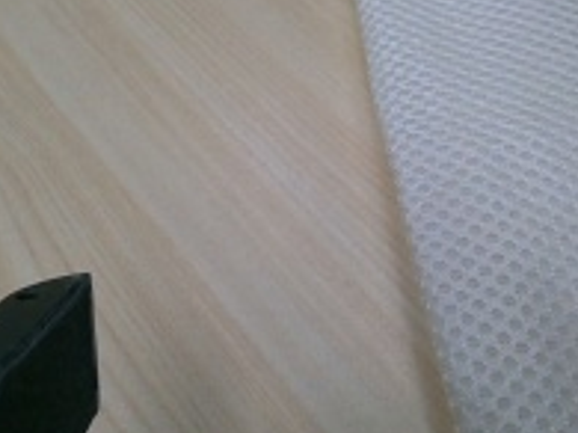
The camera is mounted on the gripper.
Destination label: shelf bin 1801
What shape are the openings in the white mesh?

Roughly round

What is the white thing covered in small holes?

A piece of mesh fabric

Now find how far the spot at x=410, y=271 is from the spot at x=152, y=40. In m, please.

Roughly 0.104 m.

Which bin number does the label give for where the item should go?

Bin 1801

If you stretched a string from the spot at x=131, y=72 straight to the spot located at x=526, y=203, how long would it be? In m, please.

About 0.113 m.

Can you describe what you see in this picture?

A white mesh fabric lies on a light wood-grain surface, with a dark piece, likely part of your gripper, showing at the lower left edge.

